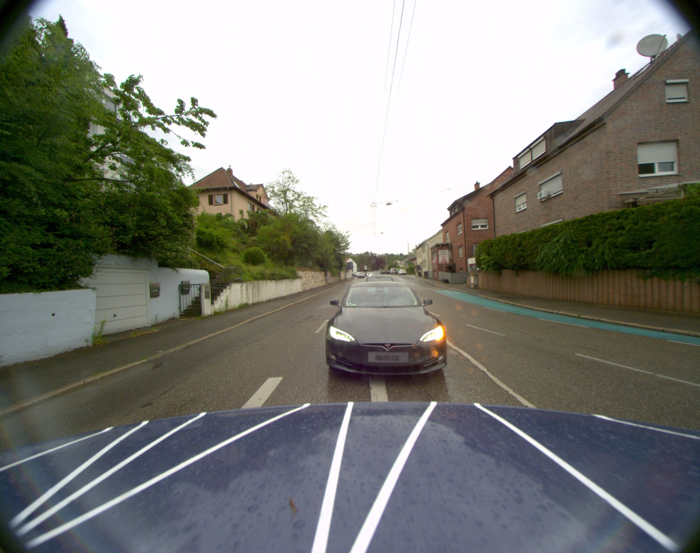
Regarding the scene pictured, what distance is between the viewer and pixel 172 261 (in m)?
9.11

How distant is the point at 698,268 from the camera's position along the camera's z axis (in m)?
8.30

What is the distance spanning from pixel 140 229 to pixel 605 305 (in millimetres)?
18671

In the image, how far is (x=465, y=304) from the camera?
13395 millimetres

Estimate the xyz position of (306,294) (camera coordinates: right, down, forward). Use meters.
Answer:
(-3.89, 1.39, 21.49)

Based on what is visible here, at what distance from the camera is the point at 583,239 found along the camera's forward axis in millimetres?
10797

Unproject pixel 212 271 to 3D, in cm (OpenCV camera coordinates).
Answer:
(-771, -44, 1369)

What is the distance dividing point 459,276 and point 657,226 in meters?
19.5

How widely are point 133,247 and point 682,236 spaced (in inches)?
743

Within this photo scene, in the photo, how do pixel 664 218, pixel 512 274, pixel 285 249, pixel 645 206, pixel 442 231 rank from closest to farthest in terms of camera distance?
pixel 664 218 → pixel 645 206 → pixel 512 274 → pixel 285 249 → pixel 442 231

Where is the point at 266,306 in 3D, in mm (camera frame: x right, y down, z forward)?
(-5145, 1626, 14948)

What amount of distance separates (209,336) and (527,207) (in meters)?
21.5

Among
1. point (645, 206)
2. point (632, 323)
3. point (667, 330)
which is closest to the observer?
point (667, 330)

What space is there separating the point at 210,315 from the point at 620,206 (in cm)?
1990

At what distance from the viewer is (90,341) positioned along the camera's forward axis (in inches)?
246

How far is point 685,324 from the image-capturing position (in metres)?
7.69

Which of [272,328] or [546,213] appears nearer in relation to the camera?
[272,328]

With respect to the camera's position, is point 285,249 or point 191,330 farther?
point 285,249

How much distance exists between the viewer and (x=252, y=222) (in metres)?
25.3

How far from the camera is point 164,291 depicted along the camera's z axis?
33.0 feet

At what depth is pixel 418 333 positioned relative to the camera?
3.76 meters

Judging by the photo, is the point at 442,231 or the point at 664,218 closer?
the point at 664,218

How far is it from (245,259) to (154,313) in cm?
917
